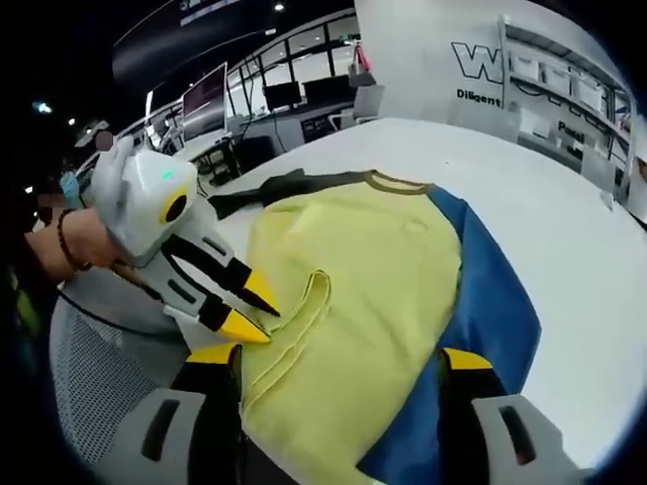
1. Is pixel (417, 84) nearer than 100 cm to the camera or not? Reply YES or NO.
NO
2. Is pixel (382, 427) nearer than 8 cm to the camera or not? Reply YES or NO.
NO
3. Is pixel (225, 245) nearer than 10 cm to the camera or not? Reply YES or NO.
NO
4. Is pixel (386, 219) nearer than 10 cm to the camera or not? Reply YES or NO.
NO
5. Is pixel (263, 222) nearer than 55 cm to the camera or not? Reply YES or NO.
YES
